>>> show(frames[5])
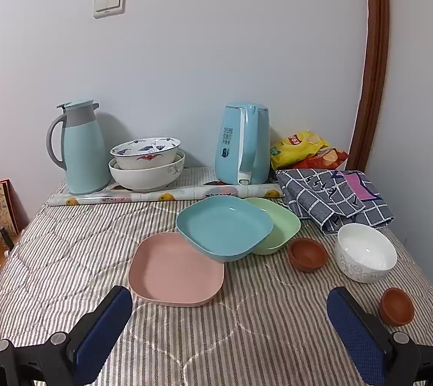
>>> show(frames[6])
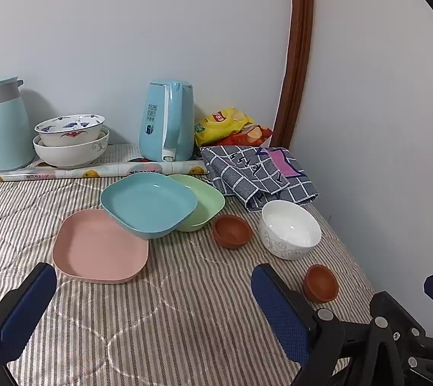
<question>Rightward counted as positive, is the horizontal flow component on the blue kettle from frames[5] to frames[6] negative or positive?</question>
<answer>negative</answer>
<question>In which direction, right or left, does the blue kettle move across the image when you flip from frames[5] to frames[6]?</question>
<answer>left</answer>
